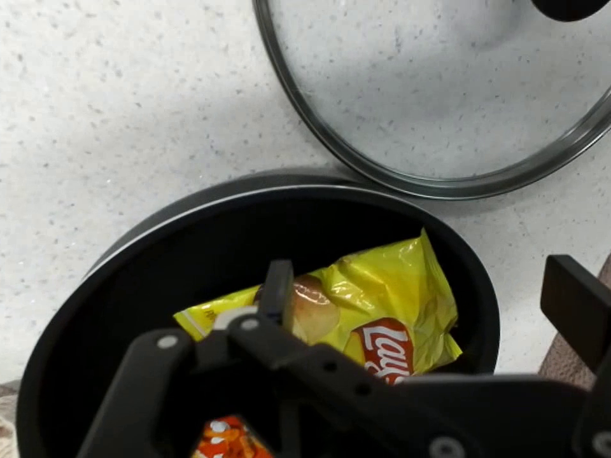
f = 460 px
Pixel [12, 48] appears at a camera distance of 22 centimeters.
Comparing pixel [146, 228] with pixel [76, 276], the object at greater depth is pixel [76, 276].
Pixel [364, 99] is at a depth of 27 centimeters.
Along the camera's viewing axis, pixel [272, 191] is 21 centimeters out.
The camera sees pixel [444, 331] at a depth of 29 centimeters.
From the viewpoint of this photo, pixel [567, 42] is 28 centimeters away.
